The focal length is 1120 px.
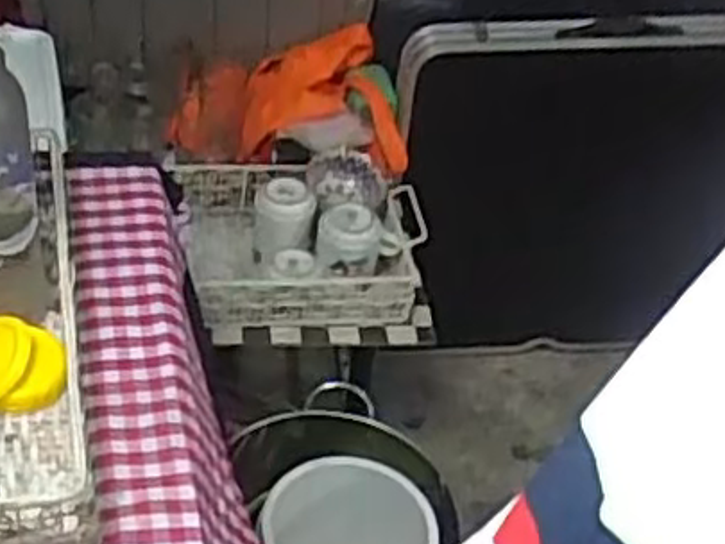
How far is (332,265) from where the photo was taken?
1503 millimetres

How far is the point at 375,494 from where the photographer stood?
149.3cm

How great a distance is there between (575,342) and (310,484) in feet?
2.795

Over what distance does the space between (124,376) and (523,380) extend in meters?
1.285

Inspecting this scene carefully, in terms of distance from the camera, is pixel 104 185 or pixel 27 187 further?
pixel 104 185

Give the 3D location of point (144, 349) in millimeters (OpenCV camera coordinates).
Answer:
(-186, 66, 926)

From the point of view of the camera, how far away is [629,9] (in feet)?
5.886

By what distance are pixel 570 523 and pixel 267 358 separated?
4.918 feet

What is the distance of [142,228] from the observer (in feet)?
3.377

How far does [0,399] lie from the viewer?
84.1 centimetres

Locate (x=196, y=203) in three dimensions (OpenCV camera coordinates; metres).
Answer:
(-0.245, -0.100, 1.616)

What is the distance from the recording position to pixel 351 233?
1.483m

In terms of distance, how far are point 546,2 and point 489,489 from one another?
782 mm

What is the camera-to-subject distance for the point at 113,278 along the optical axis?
979 millimetres

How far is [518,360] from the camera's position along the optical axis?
210.7 cm

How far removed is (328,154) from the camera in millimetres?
1637

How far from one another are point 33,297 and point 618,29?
116.7 cm

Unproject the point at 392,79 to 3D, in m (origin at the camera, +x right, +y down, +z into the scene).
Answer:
(0.042, -0.301, 1.793)

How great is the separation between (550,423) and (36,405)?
53.48 inches
